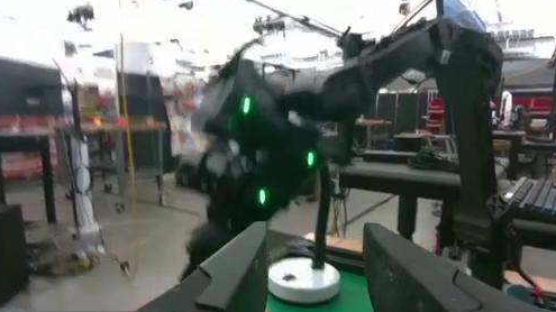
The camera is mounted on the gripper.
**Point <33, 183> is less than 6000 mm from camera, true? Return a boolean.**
true

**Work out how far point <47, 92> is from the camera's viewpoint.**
302.8 cm

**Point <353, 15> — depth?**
450.8 cm

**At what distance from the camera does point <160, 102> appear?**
483.5 cm

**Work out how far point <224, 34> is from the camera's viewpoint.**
508.3 cm

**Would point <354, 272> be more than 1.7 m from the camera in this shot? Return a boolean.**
false

